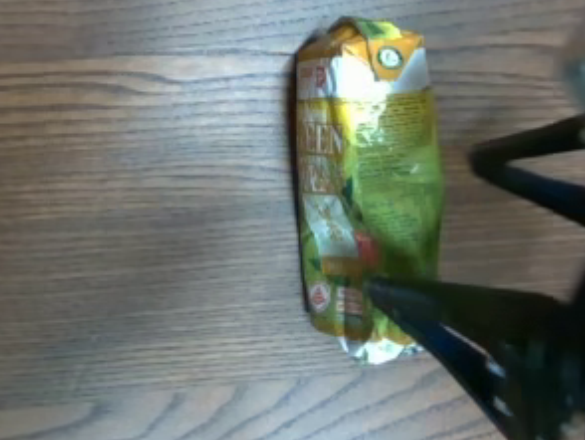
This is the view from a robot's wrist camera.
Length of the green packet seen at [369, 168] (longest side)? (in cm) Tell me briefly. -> 14.5 cm end to end.
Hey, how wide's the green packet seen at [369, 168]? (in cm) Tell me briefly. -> I'd say 6.3 cm.
